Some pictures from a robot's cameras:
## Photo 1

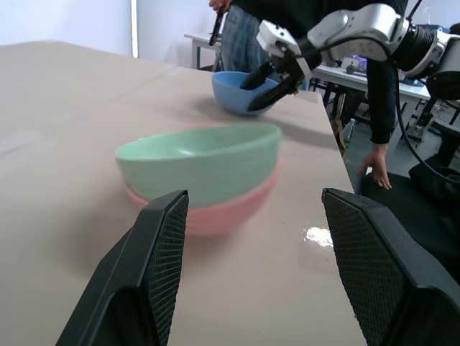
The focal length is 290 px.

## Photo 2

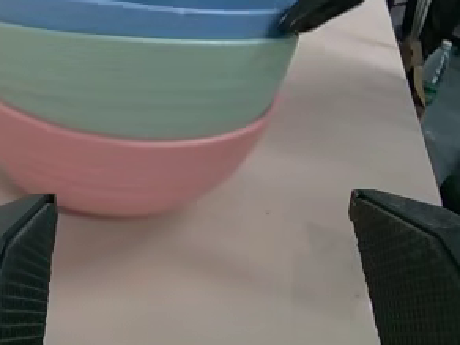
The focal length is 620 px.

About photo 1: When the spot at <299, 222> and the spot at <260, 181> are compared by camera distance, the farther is the spot at <299, 222>.
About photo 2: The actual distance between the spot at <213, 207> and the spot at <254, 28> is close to 9.6 cm.
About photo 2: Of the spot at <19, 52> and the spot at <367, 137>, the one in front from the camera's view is the spot at <19, 52>.
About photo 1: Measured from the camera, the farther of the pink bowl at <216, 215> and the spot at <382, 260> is the pink bowl at <216, 215>.
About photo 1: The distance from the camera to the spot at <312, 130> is 51.8 cm.
